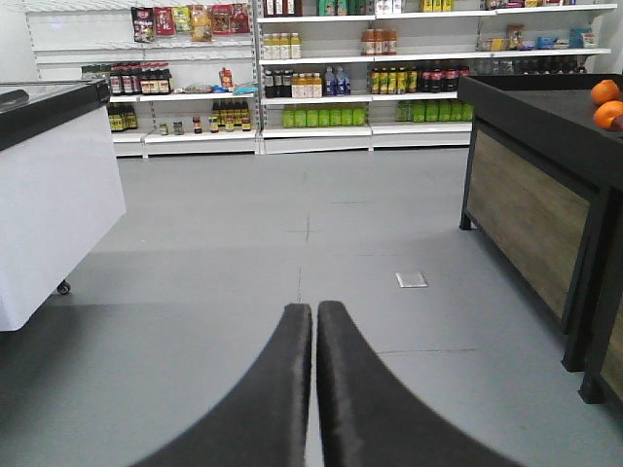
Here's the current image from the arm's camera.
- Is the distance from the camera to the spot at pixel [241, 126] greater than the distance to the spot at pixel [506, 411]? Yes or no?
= Yes
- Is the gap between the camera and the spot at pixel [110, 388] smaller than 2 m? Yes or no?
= Yes
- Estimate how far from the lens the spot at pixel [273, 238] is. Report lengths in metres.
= 2.39
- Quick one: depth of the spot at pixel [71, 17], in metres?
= 3.83
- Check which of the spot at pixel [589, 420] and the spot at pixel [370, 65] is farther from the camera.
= spot at pixel [370, 65]
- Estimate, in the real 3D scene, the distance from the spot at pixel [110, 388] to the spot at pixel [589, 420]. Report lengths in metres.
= 1.34
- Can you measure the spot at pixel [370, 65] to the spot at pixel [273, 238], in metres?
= 2.14
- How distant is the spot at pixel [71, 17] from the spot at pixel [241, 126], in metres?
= 1.57
